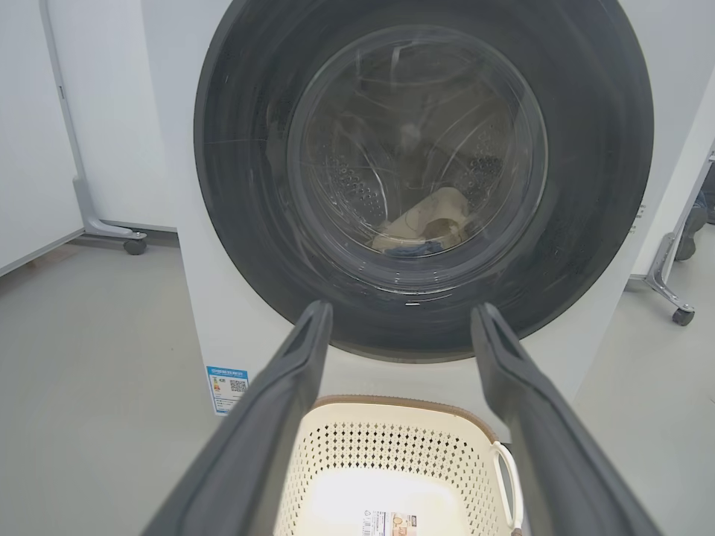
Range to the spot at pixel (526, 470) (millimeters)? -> 66 mm
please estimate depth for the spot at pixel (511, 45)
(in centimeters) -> 33.1 cm
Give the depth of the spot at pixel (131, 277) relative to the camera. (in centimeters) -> 111.5 cm
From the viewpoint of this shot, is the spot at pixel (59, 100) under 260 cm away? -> Yes
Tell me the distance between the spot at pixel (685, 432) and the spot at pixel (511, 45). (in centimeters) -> 81.9 cm
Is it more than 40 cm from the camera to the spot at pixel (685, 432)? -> Yes
